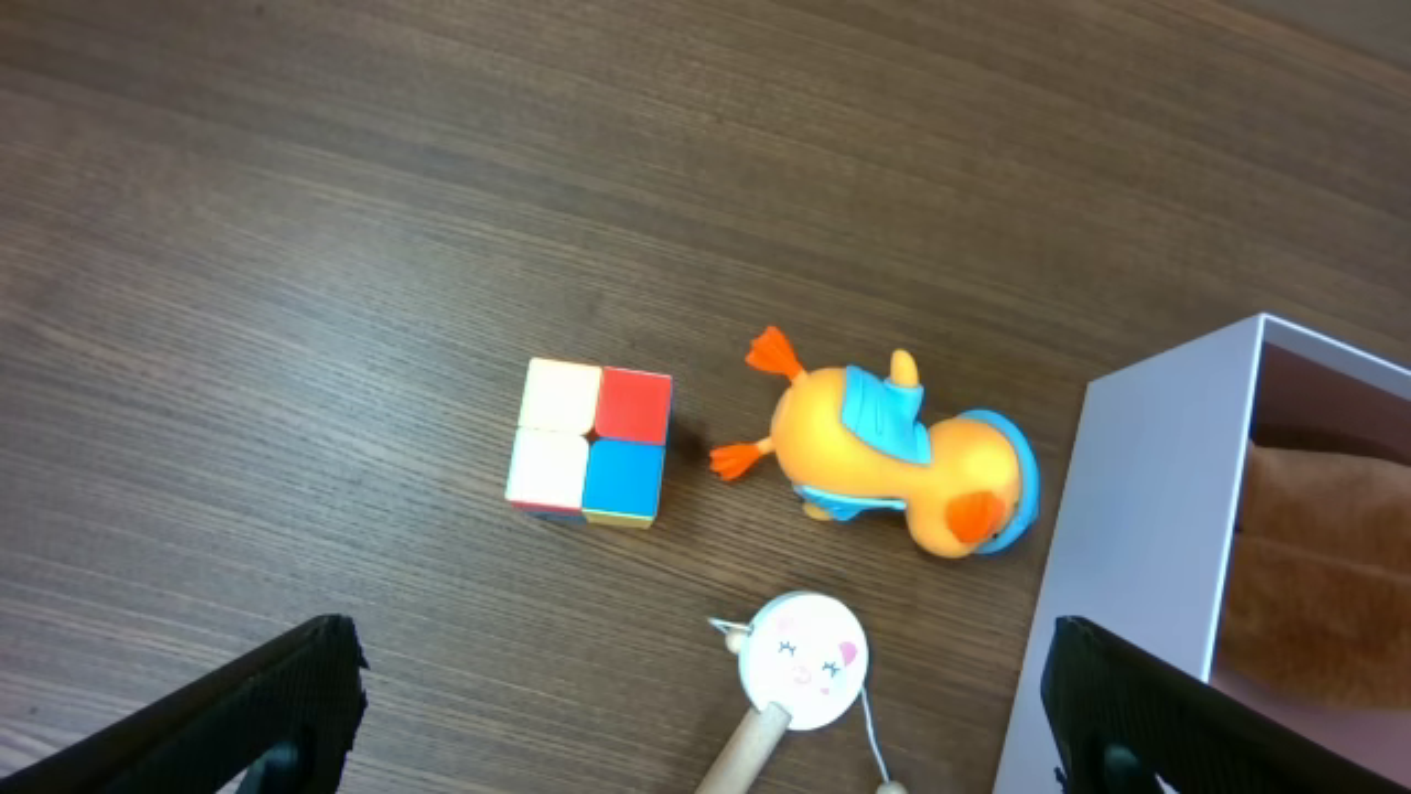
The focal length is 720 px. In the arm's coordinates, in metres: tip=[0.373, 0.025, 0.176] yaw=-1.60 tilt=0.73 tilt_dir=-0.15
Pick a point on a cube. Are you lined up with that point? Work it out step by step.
Cube: pixel (625, 462)
Going straight down, the gripper lands at: (650, 613)
Error right in the image ~ -0.011 m
Error up in the image ~ 0.050 m
Image right, in the arm's axes = (cos(yaw), sin(yaw)) = (cos(-1.60), sin(-1.60)) = (-0.029, -1.000)
Image up, in the arm's axes = (-sin(yaw), cos(yaw)) = (1.000, -0.029)
Move = error right * image right + error up * image up = -0.011 * (-0.029, -1.000) + 0.050 * (1.000, -0.029) = (0.050, 0.010) m
Target = tip + move = (0.373, 0.025) + (0.050, 0.010) = (0.423, 0.035) m
Length of the move = sqrt(0.050**2 + 0.010**2) = 0.051 m
Lined up (within 0.02 m)? 0.051 >= 0.02, so no
